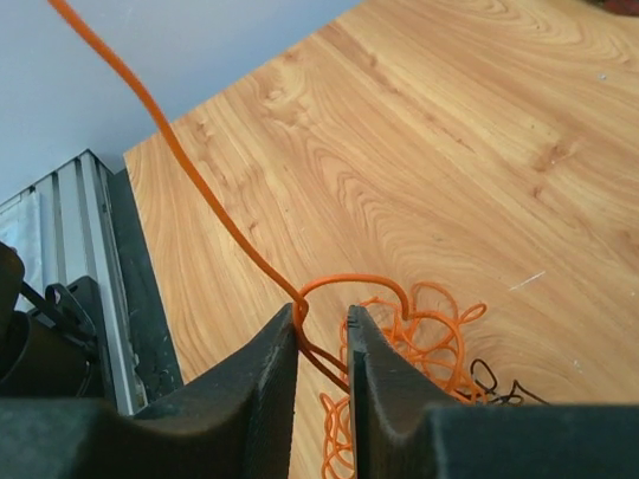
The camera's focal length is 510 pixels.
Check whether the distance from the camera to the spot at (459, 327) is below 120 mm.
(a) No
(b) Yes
a
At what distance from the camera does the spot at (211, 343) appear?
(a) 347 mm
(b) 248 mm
a
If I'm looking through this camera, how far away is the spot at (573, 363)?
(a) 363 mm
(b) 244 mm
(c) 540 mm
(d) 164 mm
b
